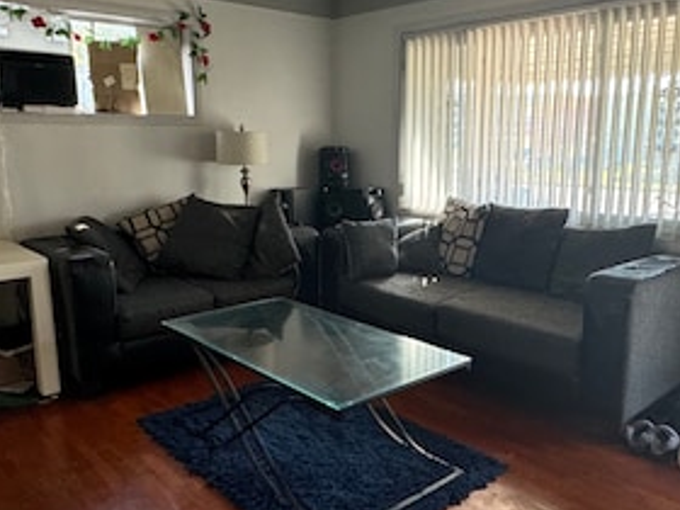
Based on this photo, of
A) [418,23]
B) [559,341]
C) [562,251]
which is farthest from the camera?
[418,23]

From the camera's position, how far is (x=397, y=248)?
3.80 meters

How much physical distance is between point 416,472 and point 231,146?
8.04ft

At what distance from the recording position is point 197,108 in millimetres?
4121

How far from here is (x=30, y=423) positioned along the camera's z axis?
111 inches

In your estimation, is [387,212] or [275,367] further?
[387,212]

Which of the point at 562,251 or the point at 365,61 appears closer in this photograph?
the point at 562,251

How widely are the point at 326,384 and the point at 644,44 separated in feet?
7.86

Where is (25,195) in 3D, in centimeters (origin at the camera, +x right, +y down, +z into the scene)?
(-176, -33, 356)

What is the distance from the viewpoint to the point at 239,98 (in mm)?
4298

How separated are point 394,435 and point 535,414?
776 mm

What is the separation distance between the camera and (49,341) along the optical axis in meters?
3.03

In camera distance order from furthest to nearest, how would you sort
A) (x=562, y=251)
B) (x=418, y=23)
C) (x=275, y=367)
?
(x=418, y=23) > (x=562, y=251) > (x=275, y=367)

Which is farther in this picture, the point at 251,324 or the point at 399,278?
the point at 399,278

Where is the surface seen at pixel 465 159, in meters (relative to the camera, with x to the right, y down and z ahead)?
(0.84, -0.63, 4.02)

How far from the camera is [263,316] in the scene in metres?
2.85

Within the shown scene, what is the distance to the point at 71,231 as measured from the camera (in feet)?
11.4

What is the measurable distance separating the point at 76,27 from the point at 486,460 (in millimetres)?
3262

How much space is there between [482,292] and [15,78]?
2.78m

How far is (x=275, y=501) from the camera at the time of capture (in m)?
2.14

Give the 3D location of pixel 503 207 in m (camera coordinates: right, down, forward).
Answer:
(0.99, -0.28, 3.62)

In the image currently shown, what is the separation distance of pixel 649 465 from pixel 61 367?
279 centimetres

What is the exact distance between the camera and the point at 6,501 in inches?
87.4
